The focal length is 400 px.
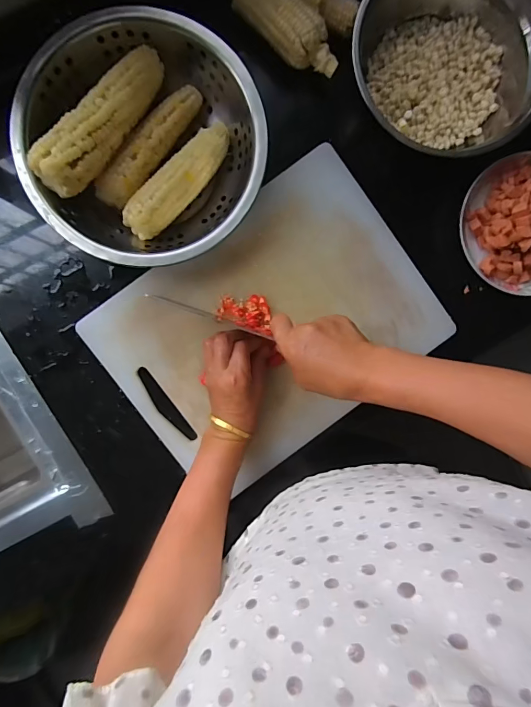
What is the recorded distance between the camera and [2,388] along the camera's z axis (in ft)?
1.674

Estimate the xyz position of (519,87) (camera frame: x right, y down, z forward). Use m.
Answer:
(0.329, -0.345, 0.515)

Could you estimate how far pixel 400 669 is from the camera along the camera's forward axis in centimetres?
14.5

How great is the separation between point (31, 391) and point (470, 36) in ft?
2.339

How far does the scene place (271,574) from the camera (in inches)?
8.43

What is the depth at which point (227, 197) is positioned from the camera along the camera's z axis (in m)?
0.492

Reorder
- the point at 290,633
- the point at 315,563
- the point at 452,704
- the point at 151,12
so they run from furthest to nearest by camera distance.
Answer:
the point at 151,12 > the point at 315,563 > the point at 290,633 > the point at 452,704

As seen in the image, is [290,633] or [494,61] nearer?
[290,633]

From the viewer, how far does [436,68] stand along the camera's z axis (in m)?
0.497

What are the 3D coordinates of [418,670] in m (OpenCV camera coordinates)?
(0.055, 0.114, 0.143)

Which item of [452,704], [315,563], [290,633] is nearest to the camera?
[452,704]

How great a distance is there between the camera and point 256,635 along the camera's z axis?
180mm

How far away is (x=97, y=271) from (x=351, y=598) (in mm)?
465

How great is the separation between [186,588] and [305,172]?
1.525 ft

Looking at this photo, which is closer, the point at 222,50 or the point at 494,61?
the point at 222,50

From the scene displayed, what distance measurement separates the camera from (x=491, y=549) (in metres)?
0.181

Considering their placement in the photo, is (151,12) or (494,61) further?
(494,61)

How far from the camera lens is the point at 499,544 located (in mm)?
183

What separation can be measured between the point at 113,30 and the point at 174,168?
0.508ft

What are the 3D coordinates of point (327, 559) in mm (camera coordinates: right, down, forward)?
(33, 110, 213)

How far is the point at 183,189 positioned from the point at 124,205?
7.4cm

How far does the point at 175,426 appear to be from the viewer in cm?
51.6

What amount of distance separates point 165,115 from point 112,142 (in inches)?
2.93
